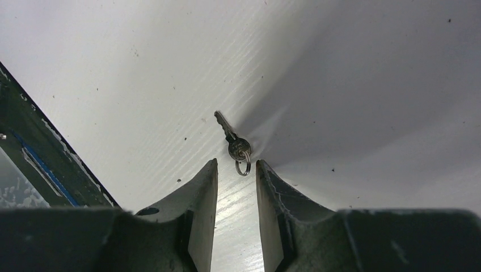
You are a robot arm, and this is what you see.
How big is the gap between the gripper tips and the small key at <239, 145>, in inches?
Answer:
Distance is 0.5 in.
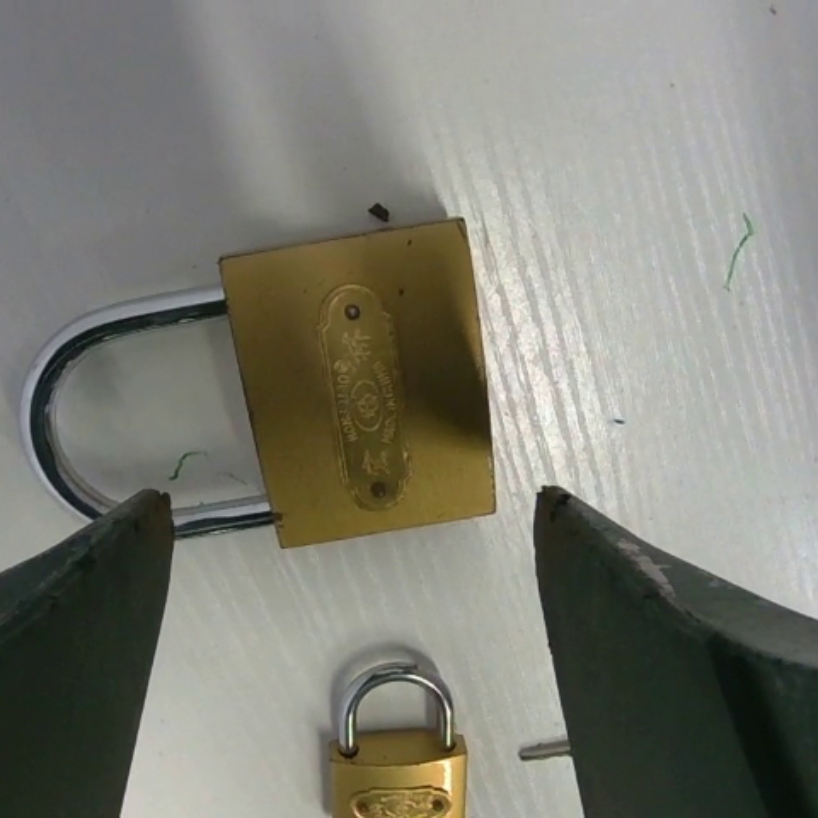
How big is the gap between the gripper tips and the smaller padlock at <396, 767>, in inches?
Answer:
Distance is 3.4 in.
